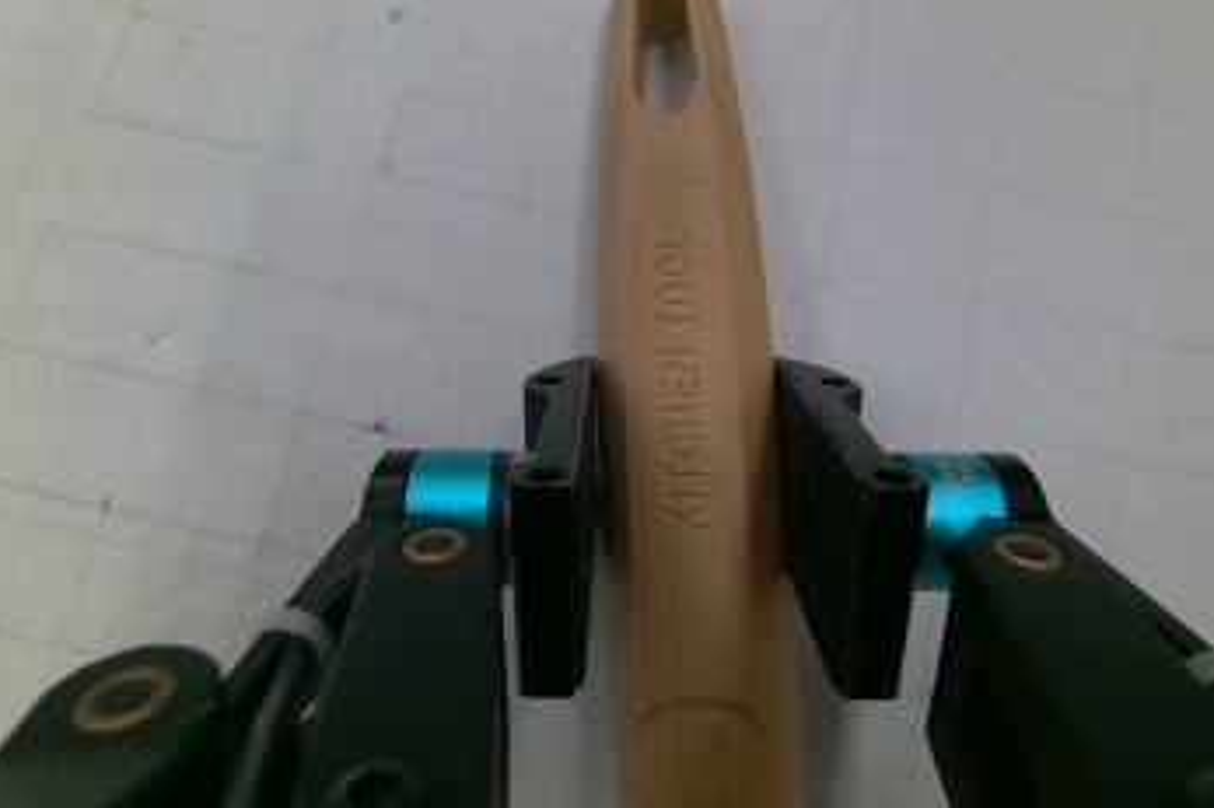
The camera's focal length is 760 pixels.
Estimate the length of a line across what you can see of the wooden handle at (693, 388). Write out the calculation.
True size ≈ 2.0 cm
Opposite edges: (599, 393), (771, 385)
Apparent size = √((771 − 599)² + (393 − 385)²) = 172 px
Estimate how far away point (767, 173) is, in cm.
12.0
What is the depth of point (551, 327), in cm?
11.4
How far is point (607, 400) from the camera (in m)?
0.089
